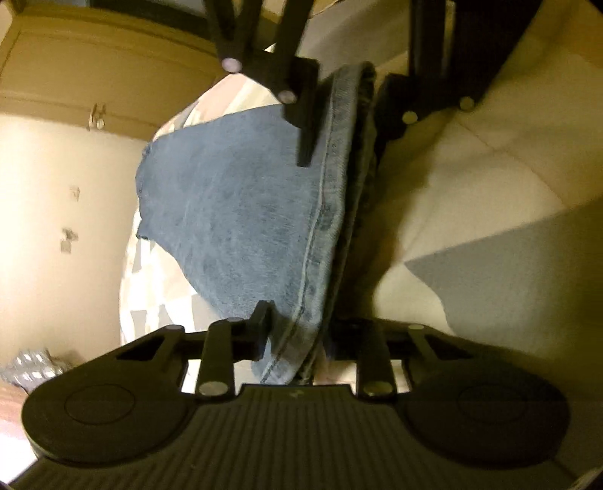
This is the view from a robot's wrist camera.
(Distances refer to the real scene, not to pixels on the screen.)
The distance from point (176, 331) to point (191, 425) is 4.7 centimetres.
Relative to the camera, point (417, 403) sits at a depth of 5.4 centimetres.
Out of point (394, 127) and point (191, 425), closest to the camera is point (191, 425).
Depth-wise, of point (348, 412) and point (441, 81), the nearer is point (348, 412).
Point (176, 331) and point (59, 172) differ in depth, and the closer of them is point (176, 331).
